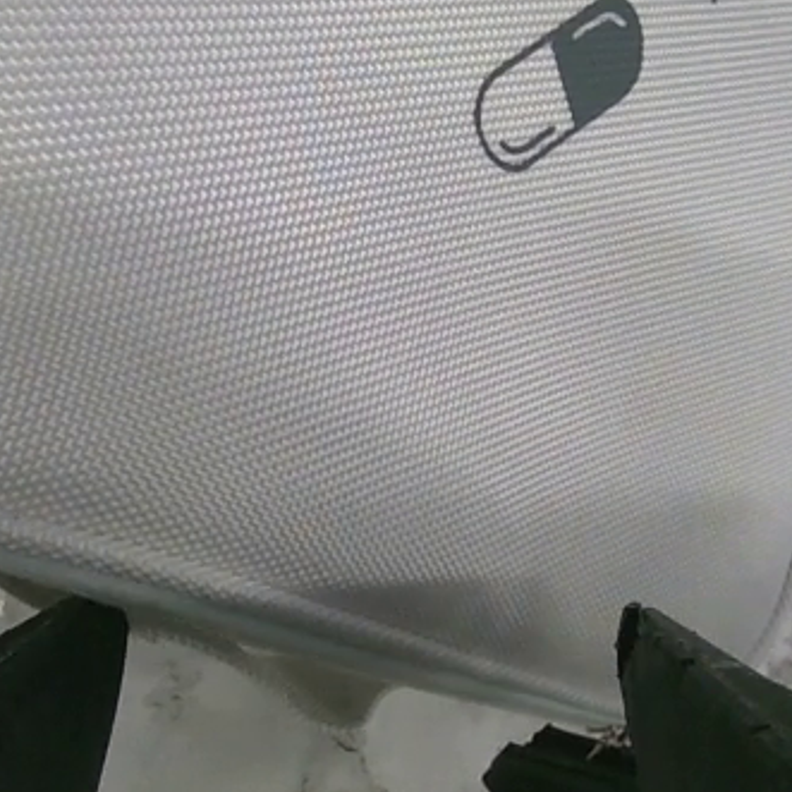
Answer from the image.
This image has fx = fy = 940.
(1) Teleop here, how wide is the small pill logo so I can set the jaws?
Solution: 0.6 inches
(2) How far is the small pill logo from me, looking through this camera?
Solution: 6.1 inches
